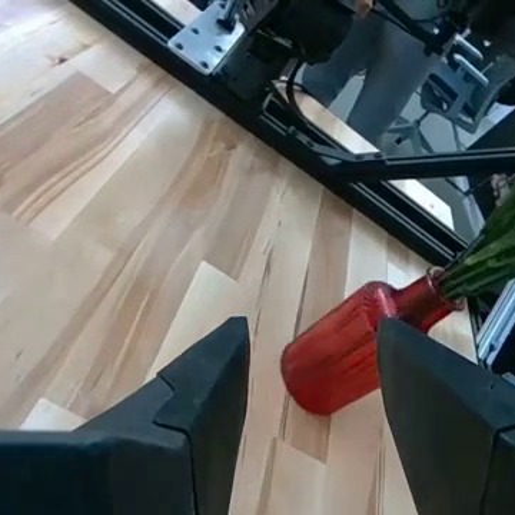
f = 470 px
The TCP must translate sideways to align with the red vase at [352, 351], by 1.5 in to the right.
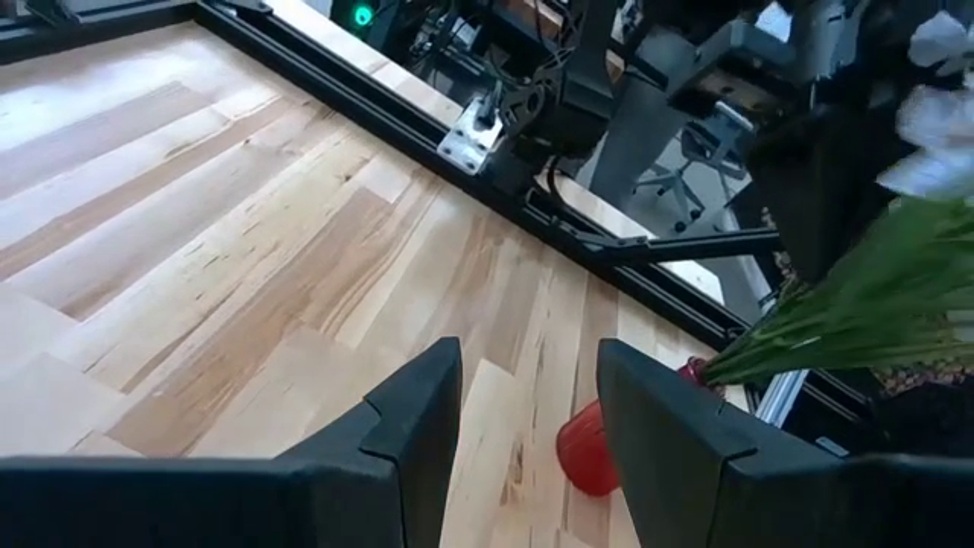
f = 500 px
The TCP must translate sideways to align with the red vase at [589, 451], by 2.4 in to the right.
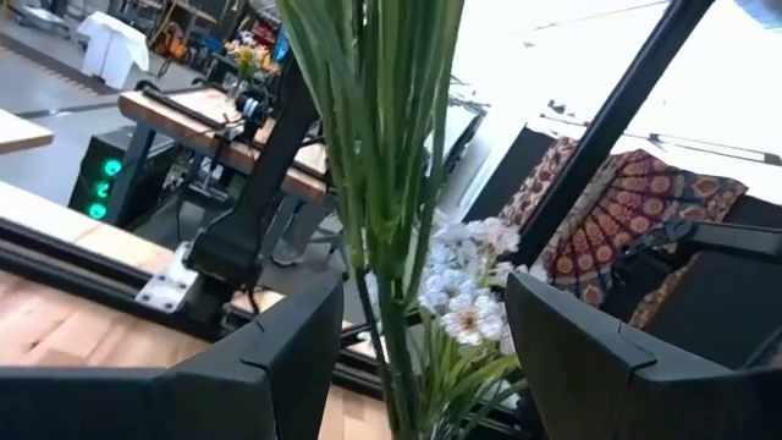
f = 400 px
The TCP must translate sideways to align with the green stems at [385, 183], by 0.5 in to the left.
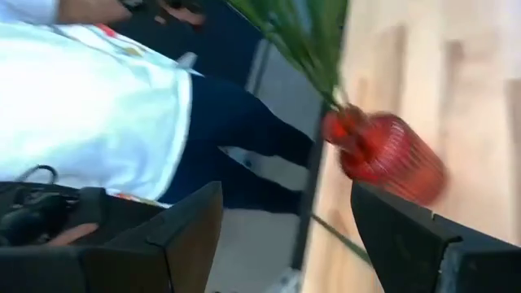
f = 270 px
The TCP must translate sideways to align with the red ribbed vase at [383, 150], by 2.8 in to the right.
